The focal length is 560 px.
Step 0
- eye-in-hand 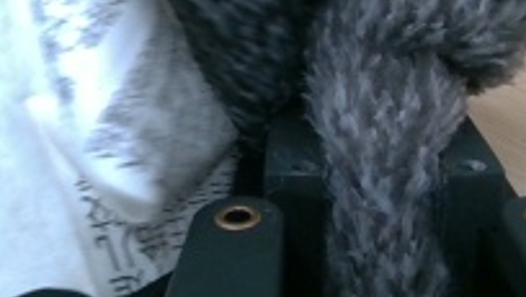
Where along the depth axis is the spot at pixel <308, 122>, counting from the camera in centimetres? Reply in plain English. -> Approximately 8.8 centimetres.
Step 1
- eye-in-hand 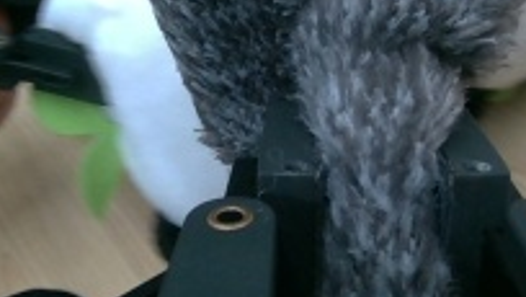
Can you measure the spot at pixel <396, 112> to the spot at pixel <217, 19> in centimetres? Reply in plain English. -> About 3.5 centimetres apart.
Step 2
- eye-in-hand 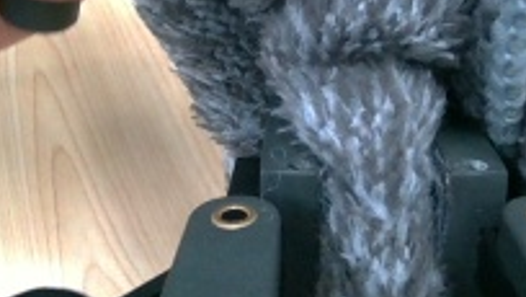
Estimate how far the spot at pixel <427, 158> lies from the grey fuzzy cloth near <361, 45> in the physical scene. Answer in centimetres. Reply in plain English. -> About 1.8 centimetres, straight-line.
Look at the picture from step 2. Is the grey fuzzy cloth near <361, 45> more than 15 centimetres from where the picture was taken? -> No
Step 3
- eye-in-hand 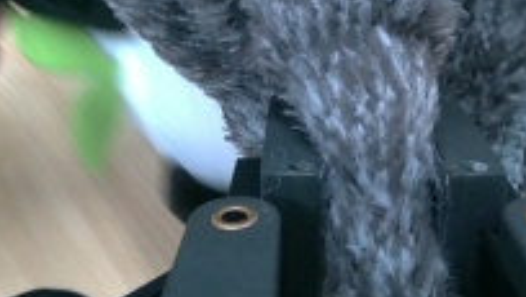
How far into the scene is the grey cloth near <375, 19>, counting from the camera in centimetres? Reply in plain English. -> Looks like 7.7 centimetres.
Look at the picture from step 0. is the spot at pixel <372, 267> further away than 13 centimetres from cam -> No
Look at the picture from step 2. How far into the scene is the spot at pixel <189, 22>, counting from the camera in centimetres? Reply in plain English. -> It's about 8.4 centimetres away.
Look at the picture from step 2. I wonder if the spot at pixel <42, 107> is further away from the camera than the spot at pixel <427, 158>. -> Yes
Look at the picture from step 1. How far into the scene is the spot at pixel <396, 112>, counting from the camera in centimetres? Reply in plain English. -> The spot at pixel <396, 112> sits about 7.6 centimetres away.
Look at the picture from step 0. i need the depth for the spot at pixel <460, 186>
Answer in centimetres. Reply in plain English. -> Roughly 7.3 centimetres.
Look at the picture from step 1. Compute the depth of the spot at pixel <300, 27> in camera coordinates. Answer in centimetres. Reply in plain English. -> Depth: 8.6 centimetres.
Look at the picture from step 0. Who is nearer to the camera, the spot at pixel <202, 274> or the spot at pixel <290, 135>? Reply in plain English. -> Looks like the spot at pixel <202, 274>.
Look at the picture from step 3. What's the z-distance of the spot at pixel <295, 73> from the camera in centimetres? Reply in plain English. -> About 8.2 centimetres.
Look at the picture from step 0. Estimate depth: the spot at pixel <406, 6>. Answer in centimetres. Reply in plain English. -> Depth: 7.6 centimetres.
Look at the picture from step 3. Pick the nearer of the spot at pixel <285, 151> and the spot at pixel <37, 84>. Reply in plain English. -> the spot at pixel <285, 151>
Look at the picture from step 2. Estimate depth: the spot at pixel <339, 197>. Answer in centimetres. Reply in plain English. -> Its depth is about 7.7 centimetres.
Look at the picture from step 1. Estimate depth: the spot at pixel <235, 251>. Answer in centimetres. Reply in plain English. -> Somewhere near 6.6 centimetres.
